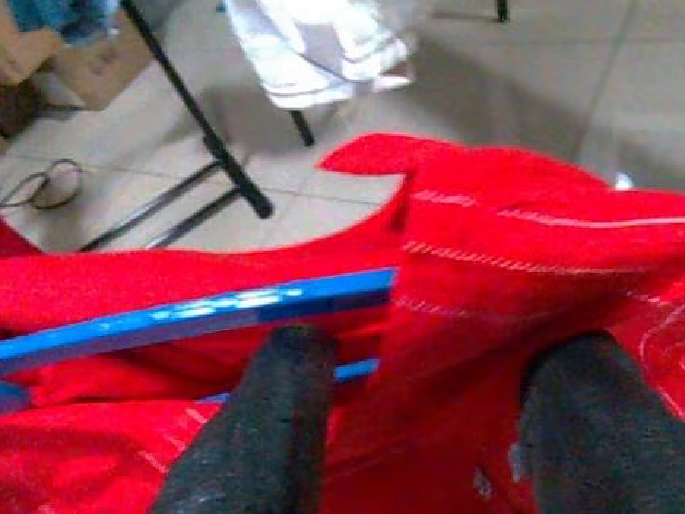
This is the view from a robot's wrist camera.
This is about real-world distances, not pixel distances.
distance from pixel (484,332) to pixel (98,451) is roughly 9.9 cm
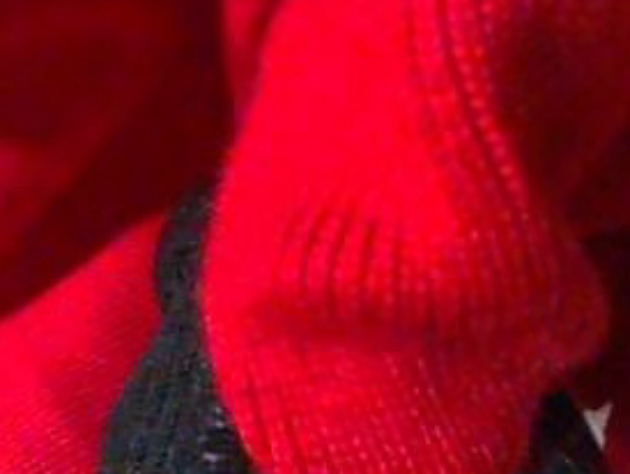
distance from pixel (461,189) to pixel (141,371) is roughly 2.7 cm
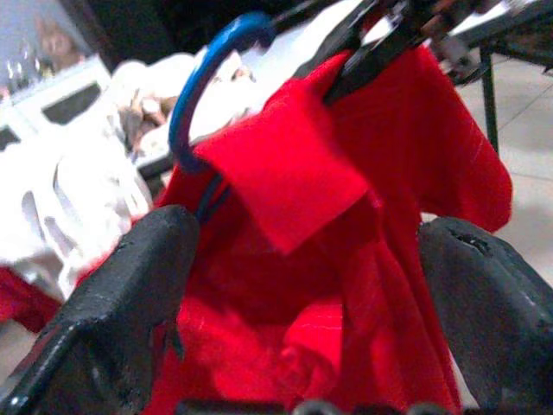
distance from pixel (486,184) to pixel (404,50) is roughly 15.9 cm
